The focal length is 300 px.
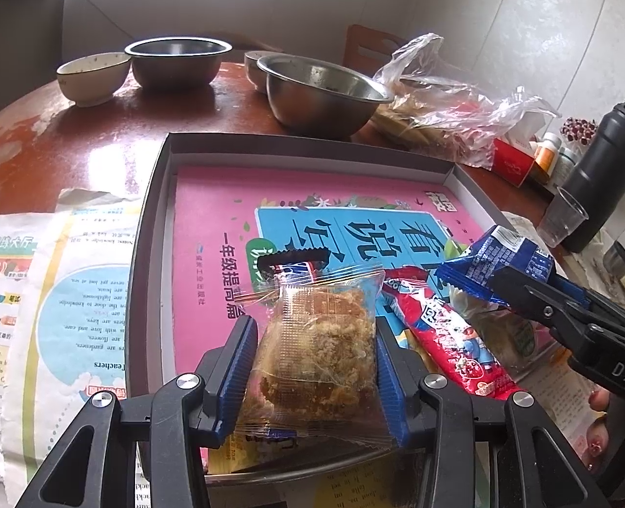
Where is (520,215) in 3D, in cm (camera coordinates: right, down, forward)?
(31.5, -5.7, 37.5)

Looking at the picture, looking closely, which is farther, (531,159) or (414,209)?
(531,159)

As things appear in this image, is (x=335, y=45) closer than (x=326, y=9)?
No

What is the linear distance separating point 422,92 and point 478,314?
1.053 ft

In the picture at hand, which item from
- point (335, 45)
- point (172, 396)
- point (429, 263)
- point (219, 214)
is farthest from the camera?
point (335, 45)

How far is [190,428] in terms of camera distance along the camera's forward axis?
6.2 centimetres

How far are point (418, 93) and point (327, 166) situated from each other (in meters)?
0.211

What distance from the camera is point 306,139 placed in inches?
9.58

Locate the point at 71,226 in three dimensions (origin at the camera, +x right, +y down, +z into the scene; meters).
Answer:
(-0.171, -0.018, 0.163)

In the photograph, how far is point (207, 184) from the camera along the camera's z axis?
0.700ft

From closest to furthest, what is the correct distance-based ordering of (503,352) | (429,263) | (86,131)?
(503,352) → (429,263) → (86,131)

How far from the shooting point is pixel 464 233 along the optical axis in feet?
0.885

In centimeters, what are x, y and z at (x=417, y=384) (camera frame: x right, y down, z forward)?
(3.0, 3.8, 7.8)

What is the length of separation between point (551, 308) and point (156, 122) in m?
0.389

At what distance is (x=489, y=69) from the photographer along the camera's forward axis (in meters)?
0.813

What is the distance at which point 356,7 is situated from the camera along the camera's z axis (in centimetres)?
98.6

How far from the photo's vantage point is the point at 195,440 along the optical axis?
0.202 ft

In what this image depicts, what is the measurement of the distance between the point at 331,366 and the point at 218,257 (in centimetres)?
10.5

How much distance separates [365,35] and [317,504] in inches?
50.65

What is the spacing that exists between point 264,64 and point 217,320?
0.308 meters

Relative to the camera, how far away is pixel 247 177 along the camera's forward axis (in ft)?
0.761

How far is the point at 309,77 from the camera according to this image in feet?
1.227

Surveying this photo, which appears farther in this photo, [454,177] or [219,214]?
[454,177]
